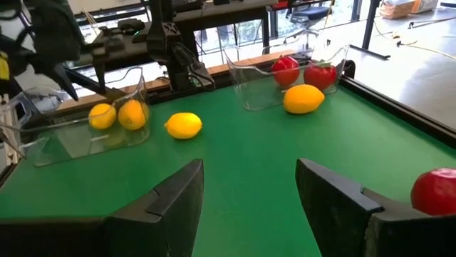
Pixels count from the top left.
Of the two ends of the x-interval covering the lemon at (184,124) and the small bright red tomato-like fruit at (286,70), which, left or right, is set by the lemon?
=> Left
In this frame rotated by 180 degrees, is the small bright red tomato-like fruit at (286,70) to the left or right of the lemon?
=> Left
